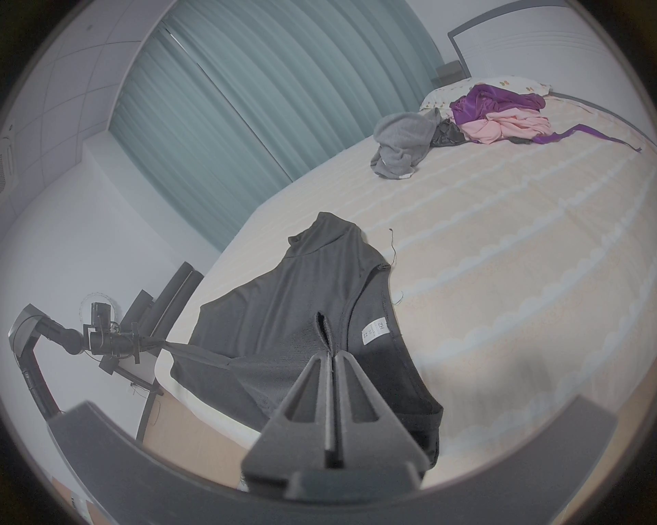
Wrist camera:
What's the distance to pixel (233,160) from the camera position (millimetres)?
That's 1511 millimetres.
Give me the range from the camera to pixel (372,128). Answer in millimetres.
Estimated at 1243 millimetres.
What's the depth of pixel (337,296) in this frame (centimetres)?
Close to 24.4 centimetres.
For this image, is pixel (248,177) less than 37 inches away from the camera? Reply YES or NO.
NO
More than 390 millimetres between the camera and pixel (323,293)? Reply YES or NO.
NO
